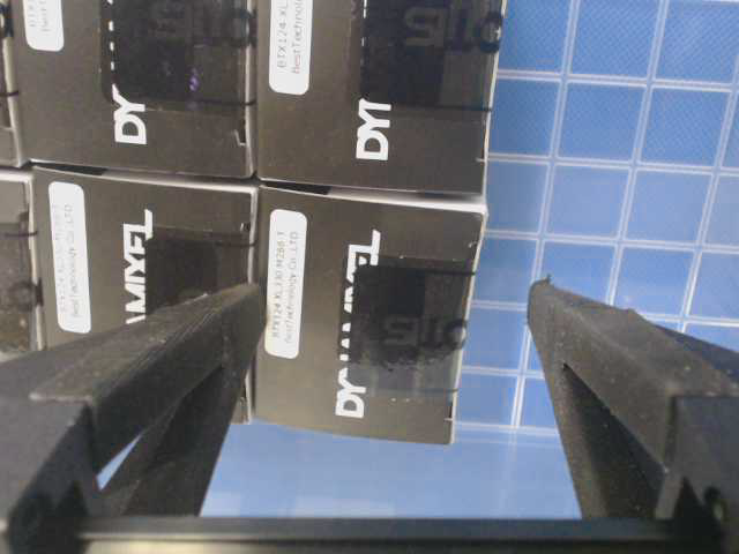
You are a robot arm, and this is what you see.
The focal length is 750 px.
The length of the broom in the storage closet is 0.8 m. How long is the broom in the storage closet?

The broom in the storage closet is 0.8 m long.

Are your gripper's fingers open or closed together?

My gripper's fingers are open, with a wide gap between them.

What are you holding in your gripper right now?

I don't appear to be holding anything in my gripper.

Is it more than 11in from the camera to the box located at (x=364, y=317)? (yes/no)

No.

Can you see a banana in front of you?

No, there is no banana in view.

